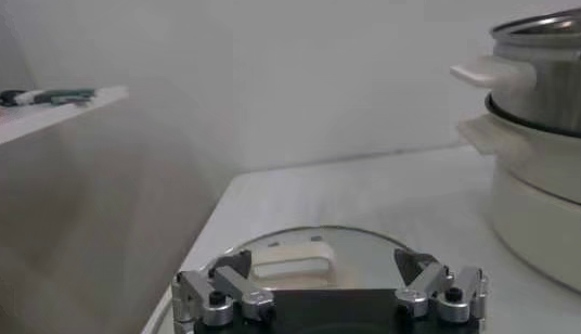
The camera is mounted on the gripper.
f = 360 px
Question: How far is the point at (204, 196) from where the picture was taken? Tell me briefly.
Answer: The depth of the point at (204, 196) is 0.740 m.

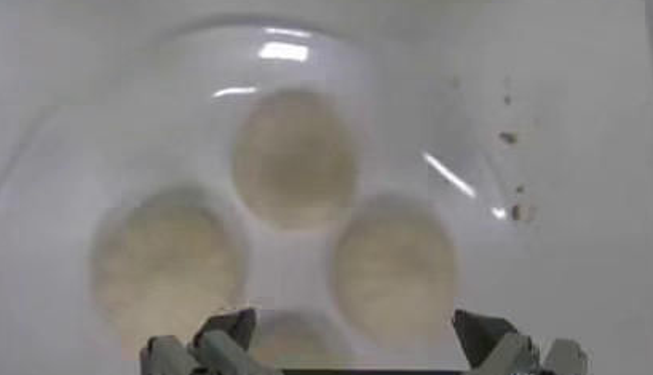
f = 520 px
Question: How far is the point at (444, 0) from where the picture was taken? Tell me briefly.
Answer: The depth of the point at (444, 0) is 0.379 m.

